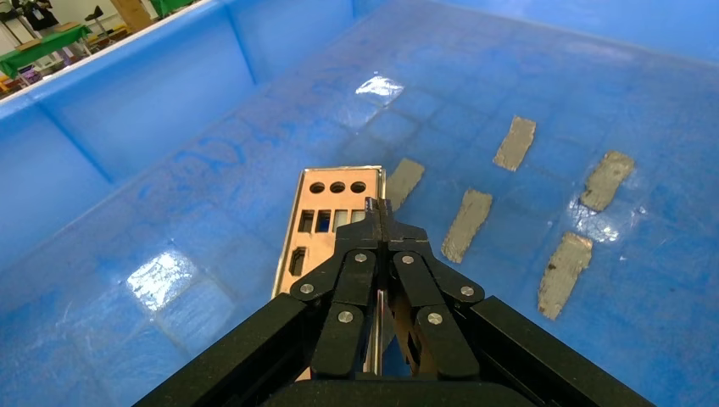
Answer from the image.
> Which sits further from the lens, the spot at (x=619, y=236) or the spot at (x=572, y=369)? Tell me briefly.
I'd go with the spot at (x=619, y=236).
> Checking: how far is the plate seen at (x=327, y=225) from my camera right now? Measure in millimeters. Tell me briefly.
Depth: 195 mm.
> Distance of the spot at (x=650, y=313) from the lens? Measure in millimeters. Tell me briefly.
Approximately 166 mm.
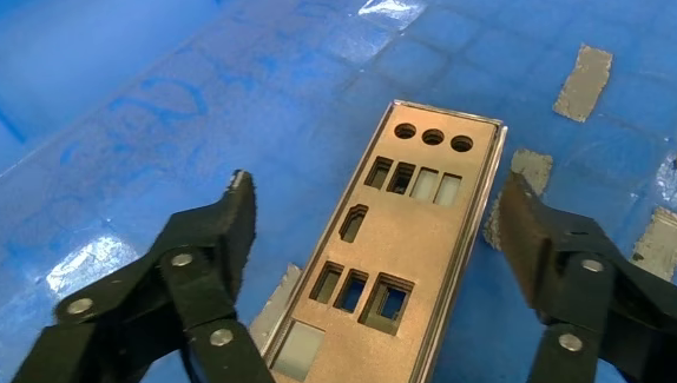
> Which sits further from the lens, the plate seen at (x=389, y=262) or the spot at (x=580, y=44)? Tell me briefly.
I'd go with the spot at (x=580, y=44).
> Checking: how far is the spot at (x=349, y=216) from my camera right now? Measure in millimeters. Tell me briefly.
Depth: 195 mm.
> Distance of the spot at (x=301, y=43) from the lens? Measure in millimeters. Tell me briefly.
Approximately 284 mm.
